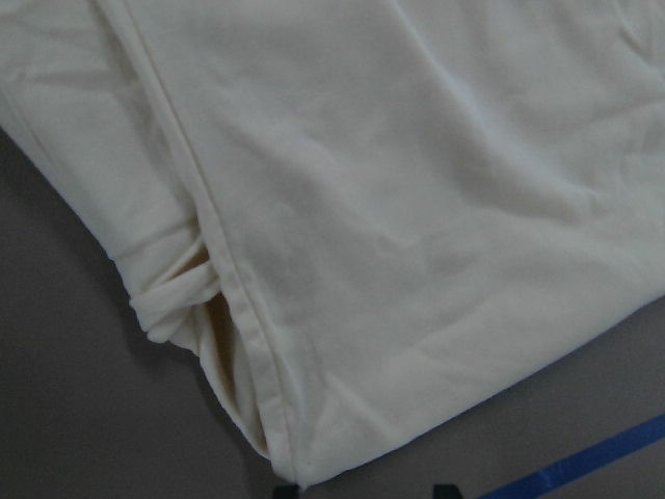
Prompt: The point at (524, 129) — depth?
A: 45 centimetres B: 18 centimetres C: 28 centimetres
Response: B

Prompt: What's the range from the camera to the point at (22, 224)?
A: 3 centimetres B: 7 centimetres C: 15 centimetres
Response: C

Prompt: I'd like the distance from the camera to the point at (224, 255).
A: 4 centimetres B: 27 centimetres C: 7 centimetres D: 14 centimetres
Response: D

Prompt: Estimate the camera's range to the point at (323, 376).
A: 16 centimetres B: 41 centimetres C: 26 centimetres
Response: A

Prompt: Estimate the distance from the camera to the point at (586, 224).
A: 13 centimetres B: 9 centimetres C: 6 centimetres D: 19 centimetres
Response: D

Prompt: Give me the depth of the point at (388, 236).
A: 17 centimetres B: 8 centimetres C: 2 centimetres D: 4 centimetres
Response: A

